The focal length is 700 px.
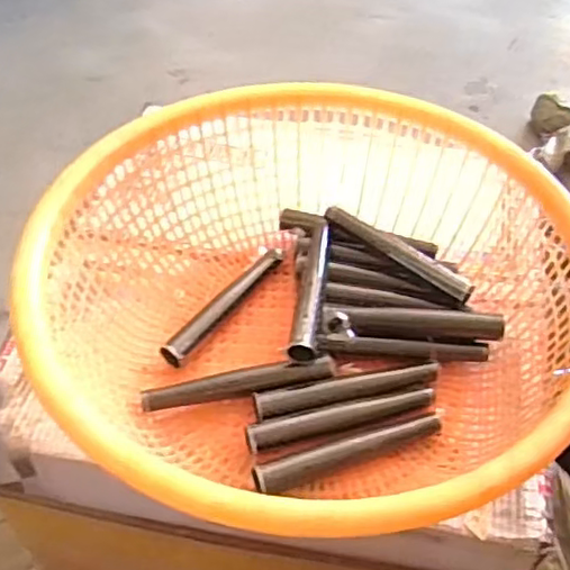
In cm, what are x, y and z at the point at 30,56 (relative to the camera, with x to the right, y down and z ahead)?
(-48.7, -43.7, 140.0)

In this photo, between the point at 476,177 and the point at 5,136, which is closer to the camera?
the point at 476,177

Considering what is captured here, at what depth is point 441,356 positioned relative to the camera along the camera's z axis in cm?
55.9

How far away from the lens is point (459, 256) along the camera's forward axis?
0.634m

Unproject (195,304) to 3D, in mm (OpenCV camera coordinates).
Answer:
(-79, 17, 627)

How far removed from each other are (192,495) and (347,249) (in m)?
0.321

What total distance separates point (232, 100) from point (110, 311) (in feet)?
0.693

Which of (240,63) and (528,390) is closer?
(528,390)

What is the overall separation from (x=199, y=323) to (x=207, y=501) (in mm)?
227

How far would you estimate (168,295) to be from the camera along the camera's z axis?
0.627 metres

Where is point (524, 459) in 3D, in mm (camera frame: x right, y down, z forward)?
(136, 99, 390)

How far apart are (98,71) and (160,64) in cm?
11.8

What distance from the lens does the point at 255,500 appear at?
0.377m

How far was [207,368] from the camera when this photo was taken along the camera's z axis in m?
0.580

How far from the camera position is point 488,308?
1.978 ft

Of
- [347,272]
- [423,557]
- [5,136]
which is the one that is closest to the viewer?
[423,557]

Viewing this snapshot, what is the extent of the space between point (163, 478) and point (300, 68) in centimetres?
115.1

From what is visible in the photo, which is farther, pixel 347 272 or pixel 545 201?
pixel 347 272

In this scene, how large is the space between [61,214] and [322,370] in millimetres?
229

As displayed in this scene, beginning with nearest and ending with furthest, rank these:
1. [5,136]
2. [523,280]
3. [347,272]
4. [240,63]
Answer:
[523,280], [347,272], [5,136], [240,63]

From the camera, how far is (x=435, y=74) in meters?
1.384

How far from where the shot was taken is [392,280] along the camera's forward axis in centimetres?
62.3

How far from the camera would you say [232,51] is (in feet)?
4.716
